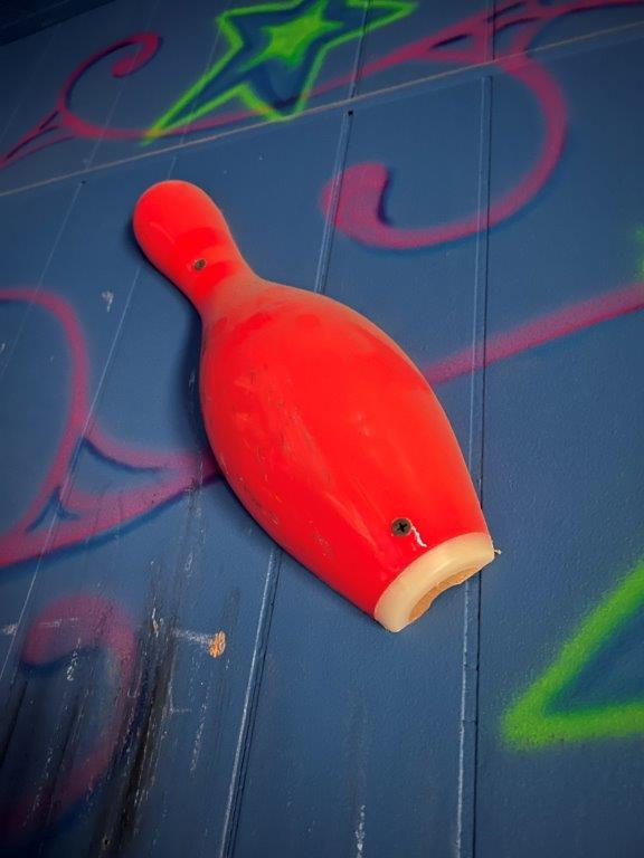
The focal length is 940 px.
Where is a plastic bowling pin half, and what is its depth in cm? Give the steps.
Location: (319, 422)
Edge pixels: (151, 188), (439, 590)
Apparent span = sqrt((439 - 151)^2 + (590 - 188)^2) = 495 px
Actual span: about 28.1 cm
Depth = focal length * actual span / apparent span = 940 * 28.1 / 495 = 53.4 cm
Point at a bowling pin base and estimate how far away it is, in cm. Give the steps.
Location: (432, 578)
Edge pixels: (377, 619), (488, 535)
Apparent span = sqrt((488 - 377)^2 + (619 - 535)^2) = 139 px
Actual span: about 7.4 cm
Depth = focal length * actual span / apparent span = 940 * 7.4 / 139 = 50.0 cm
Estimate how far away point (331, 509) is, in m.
0.51
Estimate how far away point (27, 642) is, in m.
0.63
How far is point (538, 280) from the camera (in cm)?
64.3
